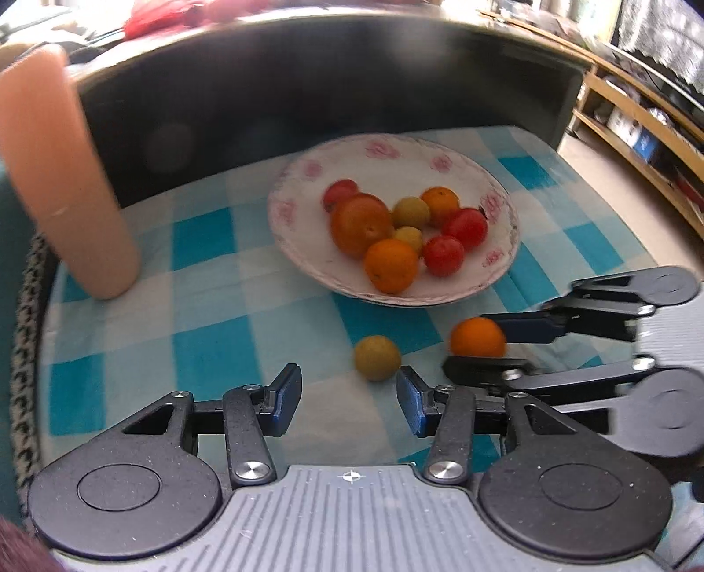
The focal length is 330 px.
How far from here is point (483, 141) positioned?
1.087 feet

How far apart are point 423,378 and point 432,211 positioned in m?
0.121

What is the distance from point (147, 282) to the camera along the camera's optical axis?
8.63 inches

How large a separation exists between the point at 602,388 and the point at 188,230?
29.7 centimetres

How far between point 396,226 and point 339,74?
15.3 cm

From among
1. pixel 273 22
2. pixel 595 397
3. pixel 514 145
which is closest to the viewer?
pixel 595 397

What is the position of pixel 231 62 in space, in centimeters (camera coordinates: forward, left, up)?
(19.7, 9.4, 18.5)

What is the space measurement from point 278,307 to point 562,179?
1.126 ft

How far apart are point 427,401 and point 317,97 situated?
0.884 ft

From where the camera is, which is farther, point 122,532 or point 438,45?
point 438,45

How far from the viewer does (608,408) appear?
85 mm

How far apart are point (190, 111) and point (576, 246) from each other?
1.191 ft

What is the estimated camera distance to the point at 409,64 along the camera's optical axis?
0.823 feet

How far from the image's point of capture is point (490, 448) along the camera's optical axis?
0.533 ft

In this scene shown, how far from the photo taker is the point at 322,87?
248 mm

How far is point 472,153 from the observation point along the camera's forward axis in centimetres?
32.0

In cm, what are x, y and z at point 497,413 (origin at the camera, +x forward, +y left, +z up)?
(9.1, -4.6, -3.6)

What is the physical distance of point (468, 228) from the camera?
0.702ft

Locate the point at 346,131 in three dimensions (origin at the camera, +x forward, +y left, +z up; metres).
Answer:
(0.299, 0.006, 0.166)

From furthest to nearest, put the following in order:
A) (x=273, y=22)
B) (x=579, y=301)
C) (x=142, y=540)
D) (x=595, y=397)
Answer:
(x=273, y=22), (x=579, y=301), (x=595, y=397), (x=142, y=540)

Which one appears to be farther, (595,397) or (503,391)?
(503,391)

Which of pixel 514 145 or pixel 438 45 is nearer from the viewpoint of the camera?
pixel 438 45

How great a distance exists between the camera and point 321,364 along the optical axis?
0.191m
